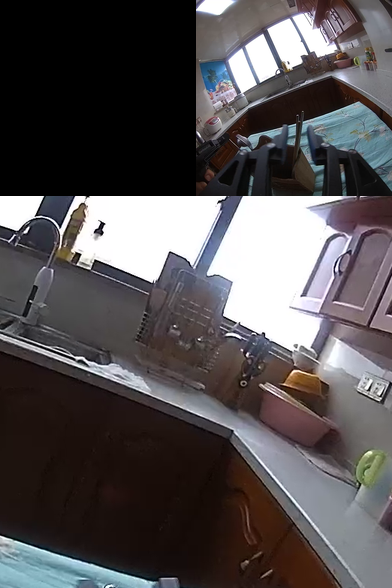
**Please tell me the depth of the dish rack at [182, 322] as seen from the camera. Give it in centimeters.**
approximately 183 centimetres

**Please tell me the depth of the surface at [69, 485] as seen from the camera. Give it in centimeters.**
approximately 130 centimetres

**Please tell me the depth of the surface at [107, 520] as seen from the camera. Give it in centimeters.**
approximately 135 centimetres

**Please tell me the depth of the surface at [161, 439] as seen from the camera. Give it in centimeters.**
approximately 133 centimetres

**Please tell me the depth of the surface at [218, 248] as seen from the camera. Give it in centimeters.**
approximately 200 centimetres

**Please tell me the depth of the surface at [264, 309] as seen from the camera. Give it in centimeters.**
approximately 219 centimetres

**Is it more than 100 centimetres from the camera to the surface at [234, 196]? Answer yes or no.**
yes

